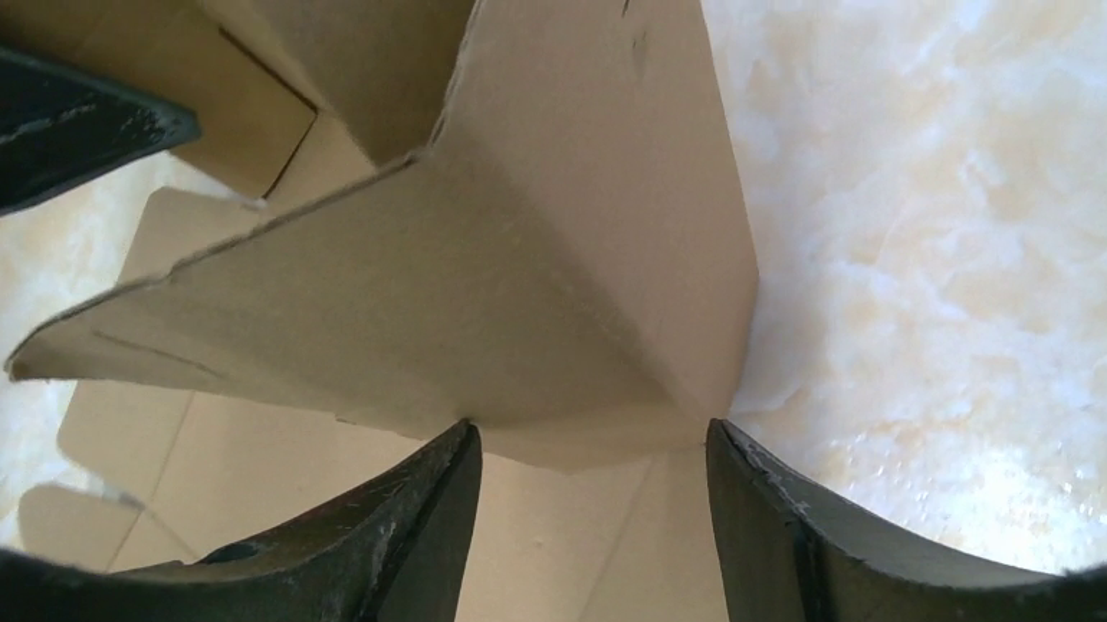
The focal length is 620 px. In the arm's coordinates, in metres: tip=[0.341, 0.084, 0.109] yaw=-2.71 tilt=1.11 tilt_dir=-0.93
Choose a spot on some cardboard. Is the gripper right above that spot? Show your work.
Cardboard: pixel (150, 43)
Spot straight below the gripper: (689, 448)
Error right in the picture ≈ -0.187 m
Error up in the picture ≈ 0.153 m
Picture right, in the arm's axes = (cos(yaw), sin(yaw)) = (cos(-2.71), sin(-2.71)) = (-0.908, -0.418)
Picture up, in the arm's axes = (-sin(yaw), cos(yaw)) = (0.418, -0.908)
Move = error right · picture right + error up · picture up = -0.187 · (-0.908, -0.418) + 0.153 · (0.418, -0.908) = (0.234, -0.061) m
New position = tip + move = (0.341, 0.084) + (0.234, -0.061) = (0.575, 0.023) m
Distance to move = √(0.234² + (-0.061)²) = 0.242 m
Lined up (within 0.02 m)? 0.242 ≥ 0.02, so no
